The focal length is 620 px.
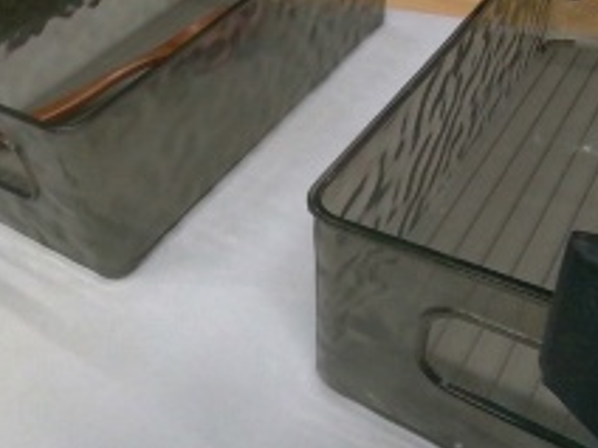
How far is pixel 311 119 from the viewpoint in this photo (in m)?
0.323

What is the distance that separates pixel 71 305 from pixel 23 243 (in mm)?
48

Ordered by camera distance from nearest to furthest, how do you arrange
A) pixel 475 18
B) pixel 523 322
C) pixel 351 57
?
pixel 523 322
pixel 475 18
pixel 351 57

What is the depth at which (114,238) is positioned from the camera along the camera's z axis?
23.0 cm

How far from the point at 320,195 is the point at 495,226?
0.120m

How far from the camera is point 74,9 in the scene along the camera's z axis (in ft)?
1.165

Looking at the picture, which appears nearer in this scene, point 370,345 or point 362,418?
point 370,345

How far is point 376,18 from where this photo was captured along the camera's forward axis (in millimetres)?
381

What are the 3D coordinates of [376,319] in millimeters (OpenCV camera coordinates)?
(19, 25, 167)

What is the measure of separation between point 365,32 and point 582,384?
0.315 meters

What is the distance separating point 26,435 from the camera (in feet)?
0.632

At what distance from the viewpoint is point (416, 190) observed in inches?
9.36

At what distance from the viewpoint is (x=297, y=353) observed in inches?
8.59

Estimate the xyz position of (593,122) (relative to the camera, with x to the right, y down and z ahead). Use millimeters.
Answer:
(130, -46, 306)

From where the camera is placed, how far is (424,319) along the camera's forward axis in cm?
15.8

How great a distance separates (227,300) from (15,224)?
106 mm

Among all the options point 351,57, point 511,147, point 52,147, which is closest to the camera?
point 52,147

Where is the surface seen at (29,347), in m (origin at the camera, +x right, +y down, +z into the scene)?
(-0.102, 0.047, 0.218)

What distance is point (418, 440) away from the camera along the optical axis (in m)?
0.193

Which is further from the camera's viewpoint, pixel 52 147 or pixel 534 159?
pixel 534 159

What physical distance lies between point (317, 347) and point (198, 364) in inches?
1.78

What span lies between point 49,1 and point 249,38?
5.97 inches

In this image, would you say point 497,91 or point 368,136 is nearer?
point 368,136
